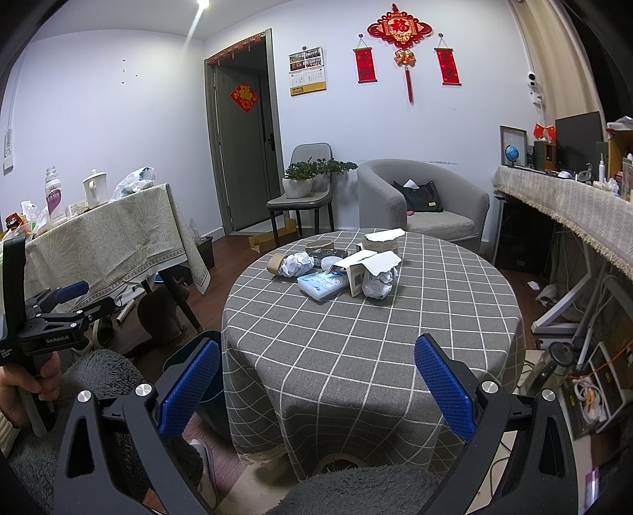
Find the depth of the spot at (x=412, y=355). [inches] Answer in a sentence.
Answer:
From the lens, the spot at (x=412, y=355) is about 9.1 inches away.
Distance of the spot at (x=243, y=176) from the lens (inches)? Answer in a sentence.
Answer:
From where the picture was taken, the spot at (x=243, y=176) is about 102.2 inches away.
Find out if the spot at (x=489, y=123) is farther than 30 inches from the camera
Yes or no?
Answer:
Yes.
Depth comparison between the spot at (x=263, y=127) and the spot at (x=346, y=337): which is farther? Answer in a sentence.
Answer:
Between the spot at (x=346, y=337) and the spot at (x=263, y=127), the one that lies farther from the camera is the spot at (x=263, y=127).
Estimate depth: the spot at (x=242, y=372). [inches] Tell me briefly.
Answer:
The camera depth at the spot at (x=242, y=372) is 12.0 inches.
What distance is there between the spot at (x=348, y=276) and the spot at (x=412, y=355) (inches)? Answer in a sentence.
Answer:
Taking depth into account, the spot at (x=348, y=276) and the spot at (x=412, y=355) are 5.7 inches apart.
